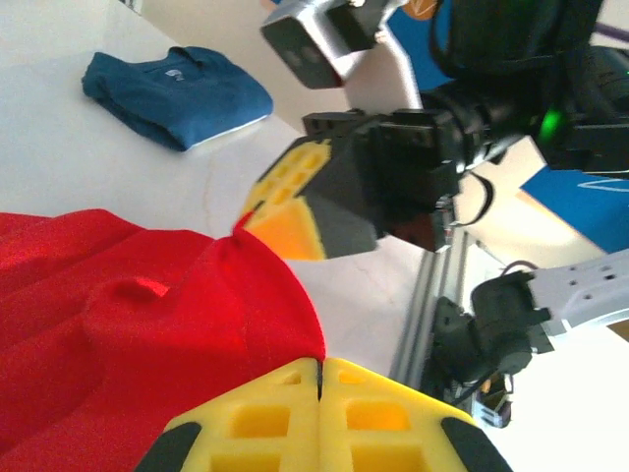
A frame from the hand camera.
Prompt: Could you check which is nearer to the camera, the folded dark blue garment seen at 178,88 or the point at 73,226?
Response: The point at 73,226 is nearer.

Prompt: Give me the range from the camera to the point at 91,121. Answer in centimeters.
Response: It's 45.7 centimeters away.

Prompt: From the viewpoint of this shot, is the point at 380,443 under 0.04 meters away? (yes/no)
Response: no

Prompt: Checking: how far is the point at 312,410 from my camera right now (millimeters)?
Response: Somewhere near 67 millimeters.

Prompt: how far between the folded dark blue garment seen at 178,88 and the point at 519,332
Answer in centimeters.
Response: approx 49.0 centimeters

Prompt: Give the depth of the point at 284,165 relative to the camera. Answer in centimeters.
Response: The depth is 20.6 centimeters.

